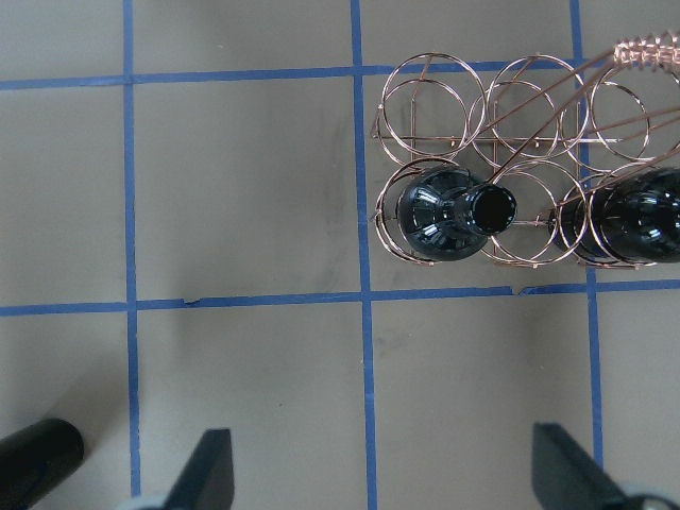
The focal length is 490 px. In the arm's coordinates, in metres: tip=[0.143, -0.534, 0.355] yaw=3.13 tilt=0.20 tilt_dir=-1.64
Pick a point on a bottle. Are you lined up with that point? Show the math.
Bottle: pixel (449, 211)
Going straight down, the gripper lands at: (352, 339)
Error right in the image: about 0.061 m
Error up in the image: about 0.098 m
Image right, in the arm's axes = (cos(yaw), sin(yaw)) = (cos(3.13), sin(3.13)) = (-1.000, 0.012)
Image up, in the arm's axes = (-sin(yaw), cos(yaw)) = (-0.012, -1.000)
Move = error right * image right + error up * image up = 0.061 * (-1.000, 0.012) + 0.098 * (-0.012, -1.000) = (-0.062, -0.097) m
Target = tip + move = (0.143, -0.534) + (-0.062, -0.097) = (0.081, -0.631) m
Distance to move = sqrt((-0.062)^2 + (-0.097)^2) = 0.115 m
Lined up (within 0.02 m)? 0.115 >= 0.02, so no
